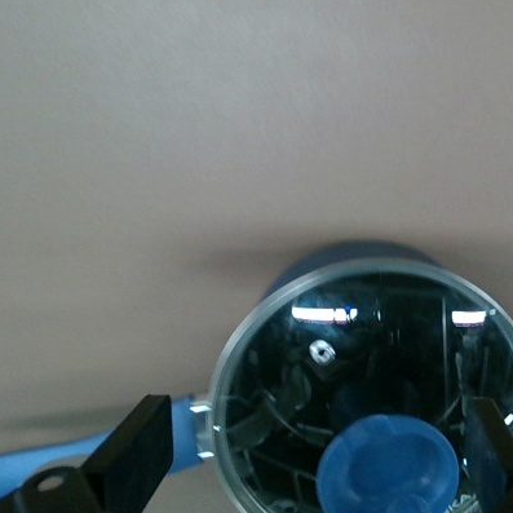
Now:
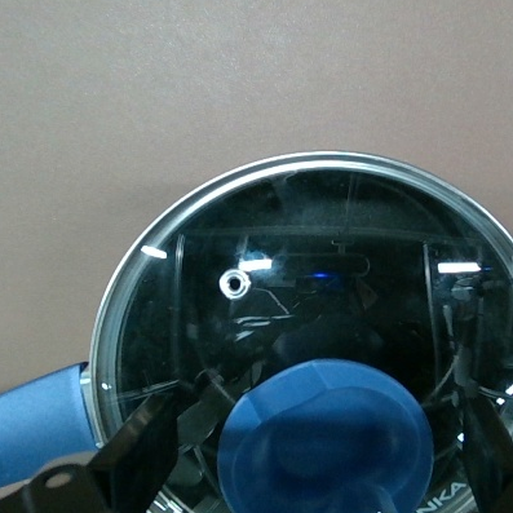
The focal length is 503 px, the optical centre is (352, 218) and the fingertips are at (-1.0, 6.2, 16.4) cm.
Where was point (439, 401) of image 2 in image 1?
[449, 427]
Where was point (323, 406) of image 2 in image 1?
[388, 444]
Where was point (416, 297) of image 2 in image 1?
[433, 348]
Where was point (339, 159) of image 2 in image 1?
[382, 262]
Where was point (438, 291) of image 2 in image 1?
[452, 342]
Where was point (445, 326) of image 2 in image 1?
[455, 370]
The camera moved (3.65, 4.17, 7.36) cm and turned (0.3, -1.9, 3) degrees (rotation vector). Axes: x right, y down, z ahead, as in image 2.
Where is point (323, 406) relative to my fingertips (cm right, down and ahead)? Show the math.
Same point in image 1: (388, 444)
Lens distortion: small
Without the rotation = (388, 444) rotated by (-0.3, 1.9, -3) degrees = (417, 445)
Disparity in x = 417 - 323 = 94 px
Pixels from centre = 417 - 352 = 65 px
Depth = (focal length * move right - pixels from centre * move ahead) / disparity = (503 * 3.65 - 65 * 7.36) / 94 = (1835.95 - 478.4) / 94 = 1357.55 / 94 = 14.4 cm
Right of the camera = (x - centre x) * depth / focal length = (323 - 352) * 14.4 / 503 = -0.8 cm
Down from the camera = (y - centre y) * depth / focal length = (406 - 218) * 14.4 / 503 = 5.4 cm
From the fingertips = (right, down, depth) - fingertips = (-0.8, 5.4, 14.4) - (-1.0, 6.2, 16.4) = (0.2, -0.8, -2.0) cm
If I closed now, would that point be between the fingertips? yes
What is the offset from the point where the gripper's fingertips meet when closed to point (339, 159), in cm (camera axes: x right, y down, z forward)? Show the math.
Same point in image 1: (382, 262)
Lens distortion: small
Without the rotation = (382, 262) rotated by (-0.3, 1.9, -3) degrees = (401, 263)
Disparity in y = 263 - 159 = 104 px
Pixels from centre = 263 - 218 = 45 px
Depth = (focal length * move down - pixels from centre * move ahead) / disparity = (503 * 4.17 - 45 * 7.36) / 104 = (2097.51 - 331.2) / 104 = 1766.31 / 104 = 17.0 cm
Right of the camera = (x - centre x) * depth / focal length = (339 - 352) * 17.0 / 503 = -0.4 cm
Down from the camera = (y - centre y) * depth / focal length = (159 - 218) * 17.0 / 503 = -2.0 cm
From the fingertips = (right, down, depth) - fingertips = (-0.4, -2.0, 17.0) - (-1.0, 6.2, 16.4) = (0.6, -8.2, 0.6) cm
If I closed now, would that point be between the fingertips? no
